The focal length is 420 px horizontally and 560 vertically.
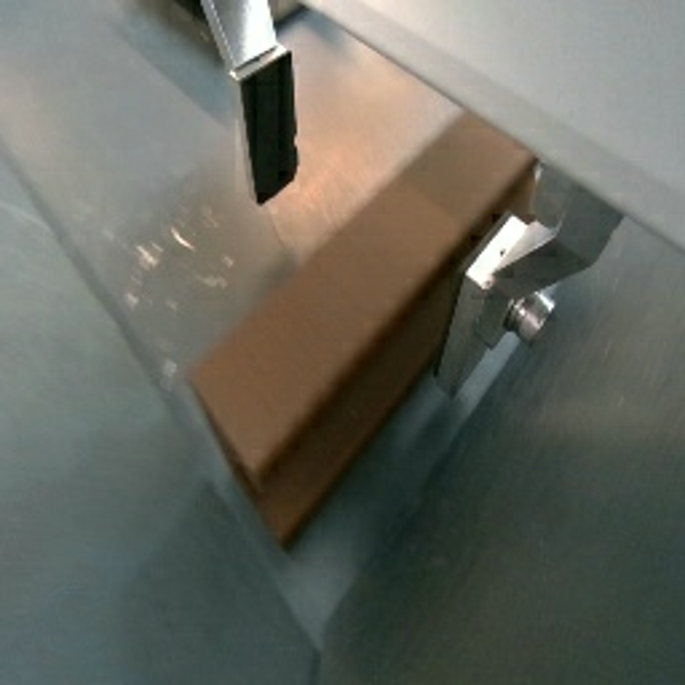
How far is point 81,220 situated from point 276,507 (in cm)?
15.3

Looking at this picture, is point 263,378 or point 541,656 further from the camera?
point 263,378

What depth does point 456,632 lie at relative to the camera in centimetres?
8.3

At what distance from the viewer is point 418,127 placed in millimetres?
214

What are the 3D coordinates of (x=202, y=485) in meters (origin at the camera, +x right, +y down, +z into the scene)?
(-0.039, 0.032, 0.122)

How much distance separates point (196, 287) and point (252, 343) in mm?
73

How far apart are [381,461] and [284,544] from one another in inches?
1.43

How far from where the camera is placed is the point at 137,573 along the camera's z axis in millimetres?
94

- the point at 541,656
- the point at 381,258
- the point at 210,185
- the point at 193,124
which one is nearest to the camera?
the point at 541,656

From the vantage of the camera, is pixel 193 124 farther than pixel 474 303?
Yes

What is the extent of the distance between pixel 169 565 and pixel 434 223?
0.319 ft

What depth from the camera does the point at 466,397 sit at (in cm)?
14.6

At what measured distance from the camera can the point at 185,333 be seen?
6.42 inches

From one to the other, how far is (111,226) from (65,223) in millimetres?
23

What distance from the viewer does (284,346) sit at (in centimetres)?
10.9

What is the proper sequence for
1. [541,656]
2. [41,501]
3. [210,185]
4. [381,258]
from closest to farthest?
[541,656] → [41,501] → [381,258] → [210,185]

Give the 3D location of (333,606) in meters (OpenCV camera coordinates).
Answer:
(0.000, 0.056, 0.118)

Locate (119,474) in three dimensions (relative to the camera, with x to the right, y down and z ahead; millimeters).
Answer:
(-57, 26, 109)

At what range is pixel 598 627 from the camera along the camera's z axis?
67 mm

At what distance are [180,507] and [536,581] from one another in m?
0.087

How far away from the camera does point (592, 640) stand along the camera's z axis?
0.066 metres

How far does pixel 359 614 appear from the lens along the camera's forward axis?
0.345 feet
